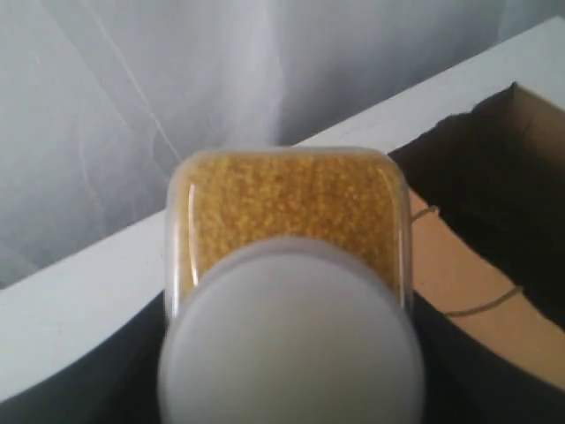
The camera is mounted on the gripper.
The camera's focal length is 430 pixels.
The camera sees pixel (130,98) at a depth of 65.8 cm.
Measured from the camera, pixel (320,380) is 6.3 cm away.
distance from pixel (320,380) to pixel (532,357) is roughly 31.5 cm
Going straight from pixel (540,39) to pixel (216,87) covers 61.2 cm.
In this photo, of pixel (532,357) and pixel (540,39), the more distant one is pixel (540,39).
